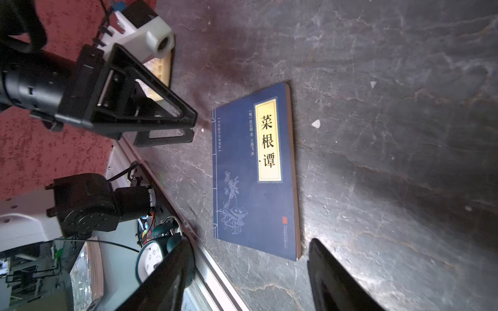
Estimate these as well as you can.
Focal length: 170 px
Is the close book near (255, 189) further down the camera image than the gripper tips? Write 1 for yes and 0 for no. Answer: 0.
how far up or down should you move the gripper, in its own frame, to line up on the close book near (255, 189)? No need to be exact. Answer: The gripper should go 5 cm down.
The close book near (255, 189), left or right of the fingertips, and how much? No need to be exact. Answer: Around 1 cm right.
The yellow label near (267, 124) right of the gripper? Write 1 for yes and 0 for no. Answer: 1
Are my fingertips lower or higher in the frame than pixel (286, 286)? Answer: The fingertips are higher in the frame.
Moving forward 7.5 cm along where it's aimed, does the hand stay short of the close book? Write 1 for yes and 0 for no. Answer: 1
